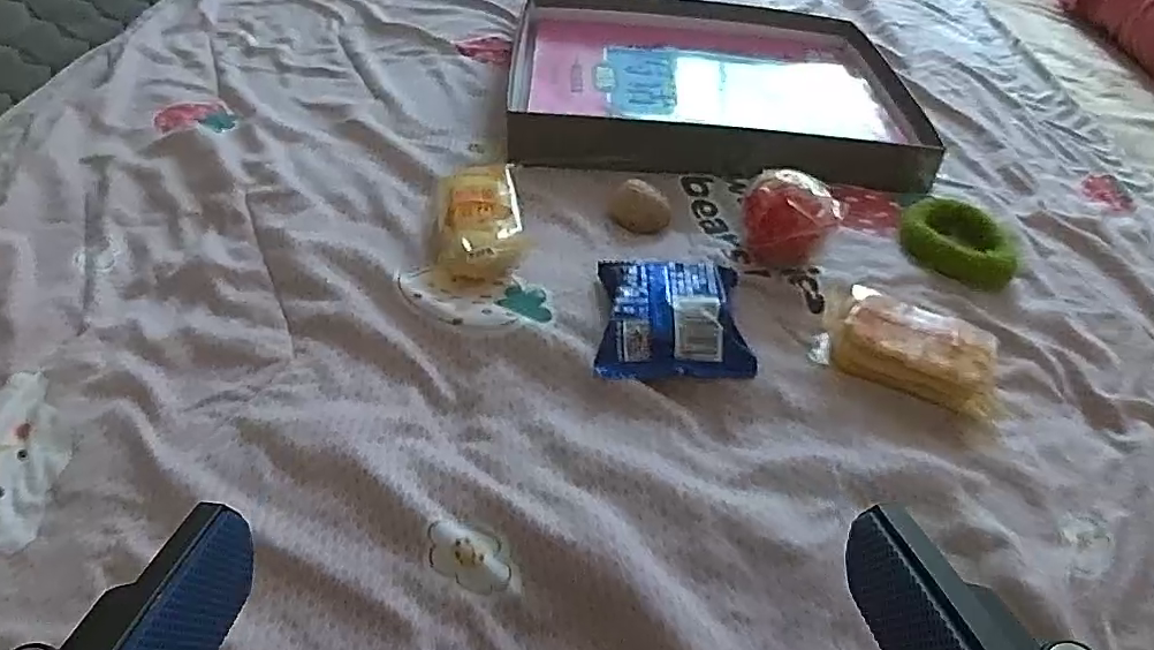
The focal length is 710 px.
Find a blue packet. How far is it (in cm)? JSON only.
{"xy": [674, 322], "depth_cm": 31.5}
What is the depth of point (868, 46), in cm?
56.8
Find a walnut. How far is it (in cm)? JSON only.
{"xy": [643, 205], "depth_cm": 40.4}
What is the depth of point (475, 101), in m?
0.510
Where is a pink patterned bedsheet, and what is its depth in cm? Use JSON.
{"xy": [452, 459], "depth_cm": 27.7}
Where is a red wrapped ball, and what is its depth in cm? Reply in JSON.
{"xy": [787, 217], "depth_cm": 35.1}
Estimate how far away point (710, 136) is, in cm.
44.0
